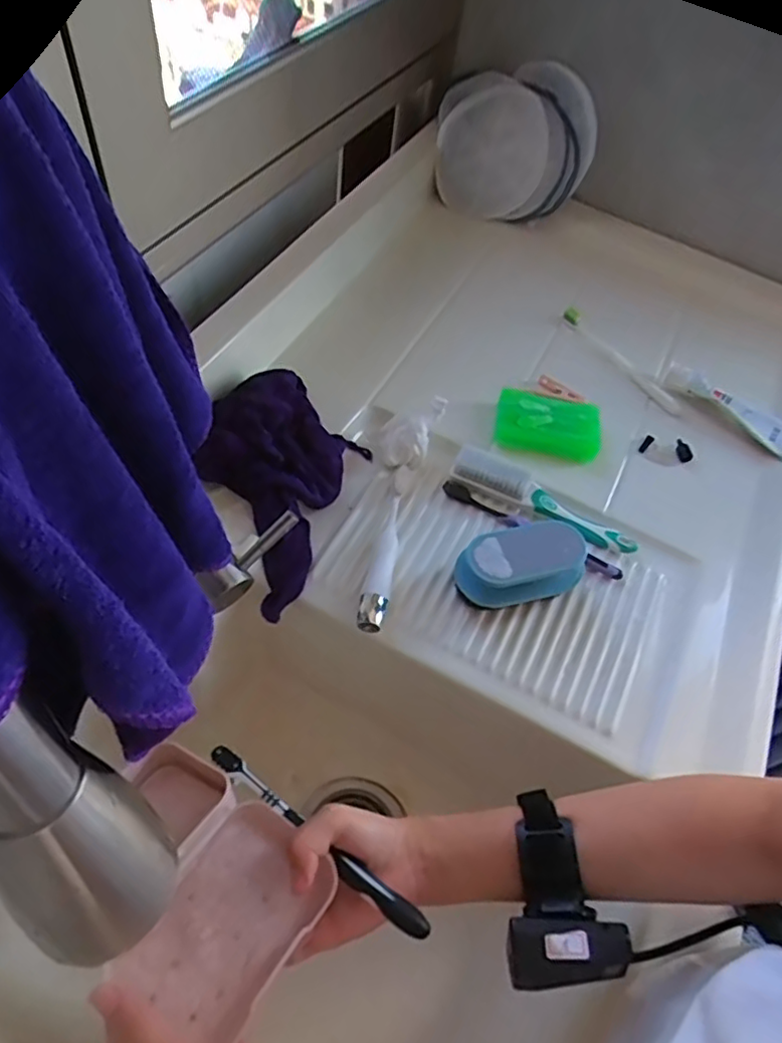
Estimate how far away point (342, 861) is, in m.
0.401
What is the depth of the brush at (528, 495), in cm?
58.9
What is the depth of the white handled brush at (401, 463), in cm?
56.3
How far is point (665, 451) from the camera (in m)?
0.648
